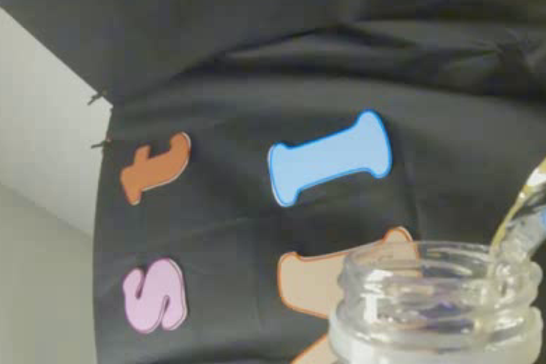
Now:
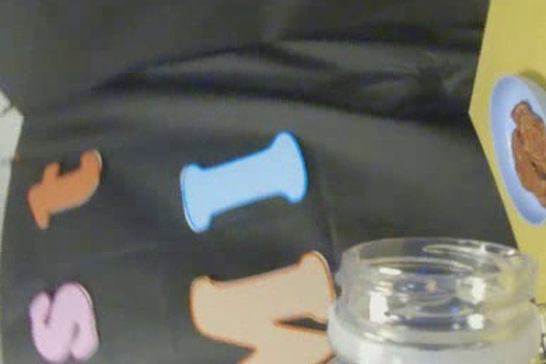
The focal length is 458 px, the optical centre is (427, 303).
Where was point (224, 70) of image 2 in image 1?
[305, 51]
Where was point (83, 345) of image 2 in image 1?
[173, 317]
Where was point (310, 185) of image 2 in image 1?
[394, 161]
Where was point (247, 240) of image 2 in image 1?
[332, 215]
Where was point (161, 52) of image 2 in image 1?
[239, 36]
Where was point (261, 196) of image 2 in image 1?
[346, 173]
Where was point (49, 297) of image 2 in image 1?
[142, 272]
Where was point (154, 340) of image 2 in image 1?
[241, 313]
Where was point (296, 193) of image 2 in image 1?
[380, 170]
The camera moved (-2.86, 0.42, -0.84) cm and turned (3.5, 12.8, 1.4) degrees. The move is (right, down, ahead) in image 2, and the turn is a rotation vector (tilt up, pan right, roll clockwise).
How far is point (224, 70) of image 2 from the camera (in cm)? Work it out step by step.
Same point in image 1: (305, 51)
Lens distortion: too large to triangulate
Estimated depth ~ 88.2 cm
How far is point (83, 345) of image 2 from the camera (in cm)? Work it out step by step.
Same point in image 1: (173, 317)
Lens distortion: too large to triangulate
Estimated depth ~ 79.7 cm
